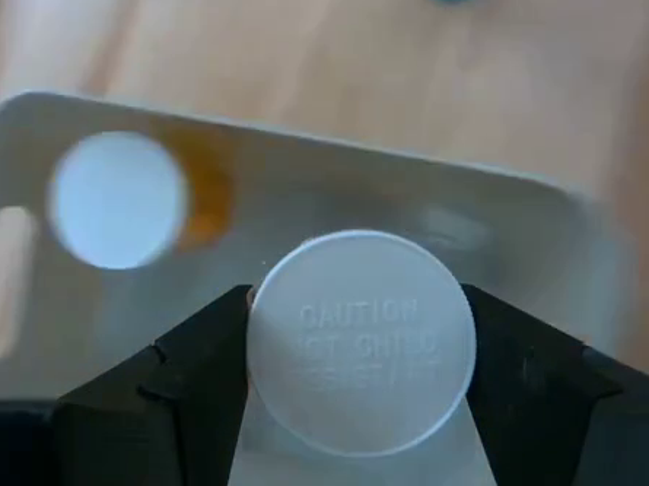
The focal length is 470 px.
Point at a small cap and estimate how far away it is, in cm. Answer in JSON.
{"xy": [362, 340], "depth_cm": 8.9}
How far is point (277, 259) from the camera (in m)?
0.221
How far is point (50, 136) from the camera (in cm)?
17.0
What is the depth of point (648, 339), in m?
0.199
